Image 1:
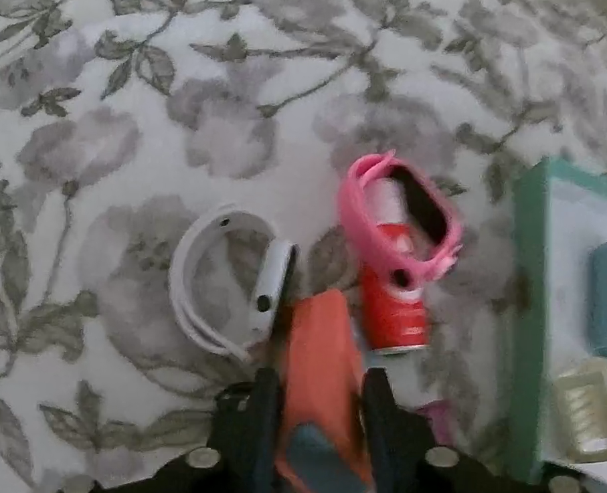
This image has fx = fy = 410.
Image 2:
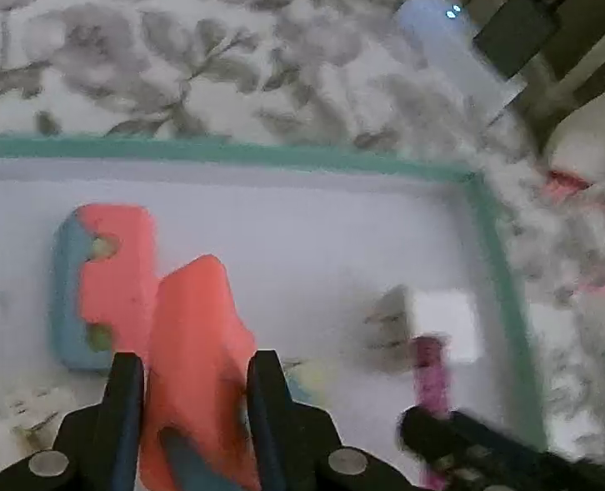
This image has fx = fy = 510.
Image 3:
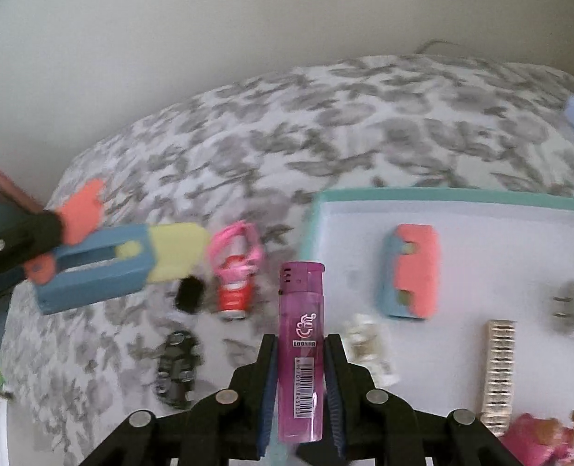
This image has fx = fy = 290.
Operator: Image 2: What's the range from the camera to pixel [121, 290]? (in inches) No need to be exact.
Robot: 8 inches
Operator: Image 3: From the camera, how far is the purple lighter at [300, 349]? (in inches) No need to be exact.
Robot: 4 inches
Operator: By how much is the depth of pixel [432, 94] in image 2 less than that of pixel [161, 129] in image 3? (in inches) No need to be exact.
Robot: 5 inches
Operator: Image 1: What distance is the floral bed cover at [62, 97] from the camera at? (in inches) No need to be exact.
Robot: 7 inches
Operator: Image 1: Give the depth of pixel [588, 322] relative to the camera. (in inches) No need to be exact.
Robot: 7 inches
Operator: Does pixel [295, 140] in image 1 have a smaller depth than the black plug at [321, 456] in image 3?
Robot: no
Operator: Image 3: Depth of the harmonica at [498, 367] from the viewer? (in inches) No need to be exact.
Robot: 5 inches
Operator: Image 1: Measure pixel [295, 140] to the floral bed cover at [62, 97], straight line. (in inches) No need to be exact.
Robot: 5 inches
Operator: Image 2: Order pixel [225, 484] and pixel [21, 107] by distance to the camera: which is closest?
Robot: pixel [225, 484]
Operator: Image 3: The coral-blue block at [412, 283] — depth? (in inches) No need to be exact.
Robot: 7 inches
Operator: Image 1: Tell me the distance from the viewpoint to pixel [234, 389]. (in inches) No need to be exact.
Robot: 6 inches
